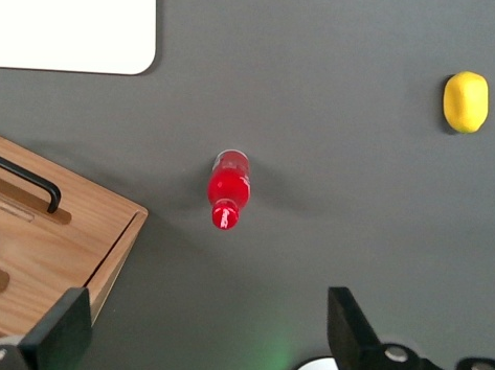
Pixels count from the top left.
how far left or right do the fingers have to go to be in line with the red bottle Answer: 6 mm right
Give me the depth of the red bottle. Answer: about 460 mm
